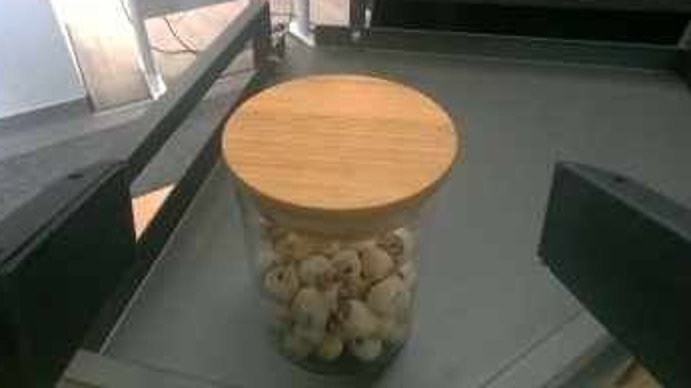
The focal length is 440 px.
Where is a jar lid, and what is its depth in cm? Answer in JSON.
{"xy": [342, 141], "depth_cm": 12.2}
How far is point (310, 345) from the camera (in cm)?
14.6
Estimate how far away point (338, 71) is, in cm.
33.7
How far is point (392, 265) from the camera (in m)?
0.123
